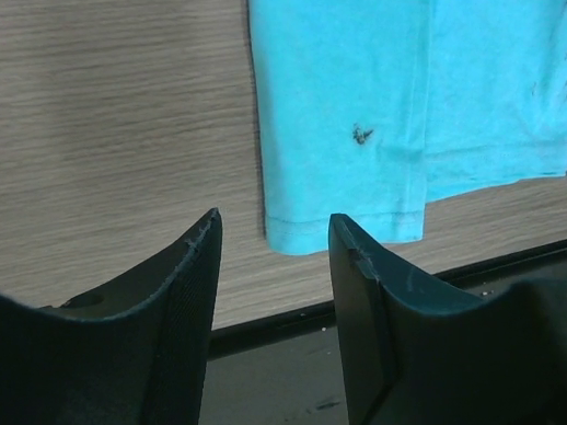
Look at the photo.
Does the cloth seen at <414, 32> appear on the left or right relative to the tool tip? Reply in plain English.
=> Horizontally, the cloth seen at <414, 32> is offset from the gripper to the right.
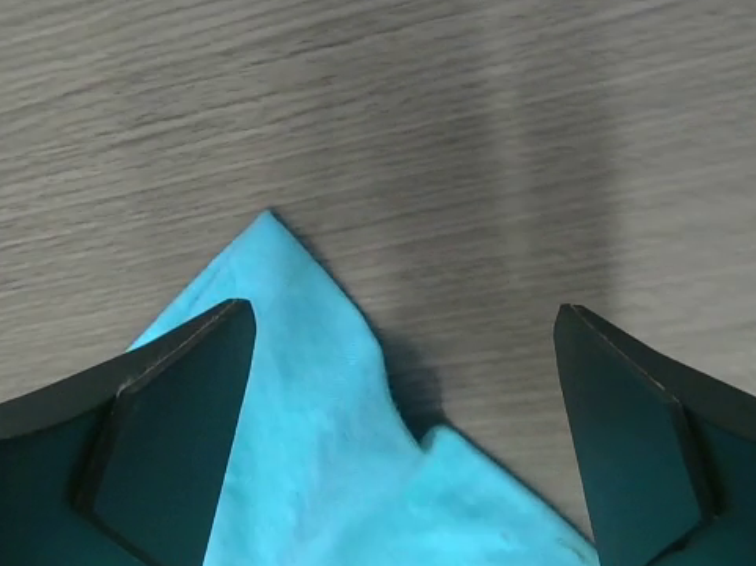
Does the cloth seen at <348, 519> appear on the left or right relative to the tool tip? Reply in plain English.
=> Horizontally, the cloth seen at <348, 519> is offset from the gripper to the left.
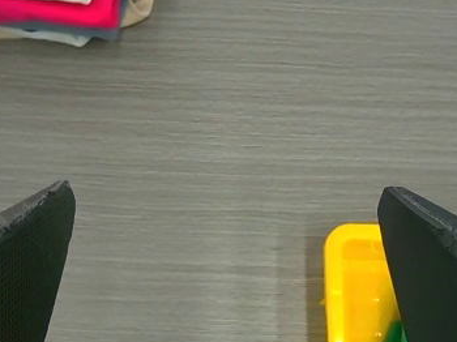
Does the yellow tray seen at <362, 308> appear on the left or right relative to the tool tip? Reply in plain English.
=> Horizontally, the yellow tray seen at <362, 308> is offset from the gripper to the right.
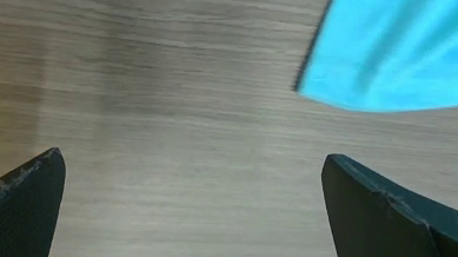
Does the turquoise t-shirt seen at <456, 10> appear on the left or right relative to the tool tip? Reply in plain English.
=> Horizontally, the turquoise t-shirt seen at <456, 10> is offset from the gripper to the right.
